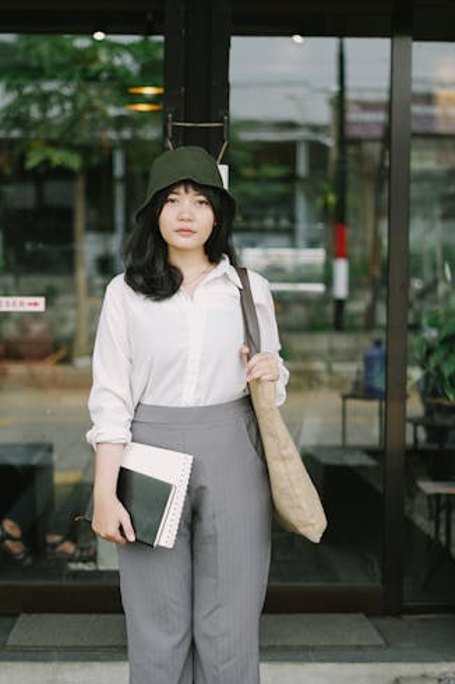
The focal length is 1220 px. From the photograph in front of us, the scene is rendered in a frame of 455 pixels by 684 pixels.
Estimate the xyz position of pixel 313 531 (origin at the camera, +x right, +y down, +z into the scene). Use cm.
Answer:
(22, 49, 318)

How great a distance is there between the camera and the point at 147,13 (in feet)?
16.4

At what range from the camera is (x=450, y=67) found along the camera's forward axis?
6733 mm

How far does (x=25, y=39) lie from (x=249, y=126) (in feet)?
7.07

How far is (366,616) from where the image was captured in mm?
4879

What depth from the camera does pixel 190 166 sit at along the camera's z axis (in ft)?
10.4

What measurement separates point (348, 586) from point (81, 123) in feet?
12.7

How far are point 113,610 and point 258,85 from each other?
3.54m

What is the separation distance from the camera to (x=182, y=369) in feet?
10.3

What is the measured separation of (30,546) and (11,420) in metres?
1.51

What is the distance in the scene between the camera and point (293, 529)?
3.22 metres

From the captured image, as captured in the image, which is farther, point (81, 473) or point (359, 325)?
point (359, 325)

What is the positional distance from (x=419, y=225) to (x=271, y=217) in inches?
35.7

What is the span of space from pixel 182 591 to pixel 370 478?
2.32m

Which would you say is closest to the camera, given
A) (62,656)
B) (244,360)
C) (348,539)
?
(244,360)

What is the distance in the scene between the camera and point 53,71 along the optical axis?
6822 mm

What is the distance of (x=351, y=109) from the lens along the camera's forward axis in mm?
7606

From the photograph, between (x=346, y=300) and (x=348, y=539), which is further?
(x=346, y=300)

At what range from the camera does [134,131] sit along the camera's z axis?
7.65 meters

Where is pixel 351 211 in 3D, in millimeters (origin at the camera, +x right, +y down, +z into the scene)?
(773, -817, 7662)

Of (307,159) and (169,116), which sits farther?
(307,159)

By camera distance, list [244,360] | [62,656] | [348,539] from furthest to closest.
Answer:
[348,539]
[62,656]
[244,360]

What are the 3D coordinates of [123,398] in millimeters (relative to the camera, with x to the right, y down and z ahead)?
(-271, 147, 3165)
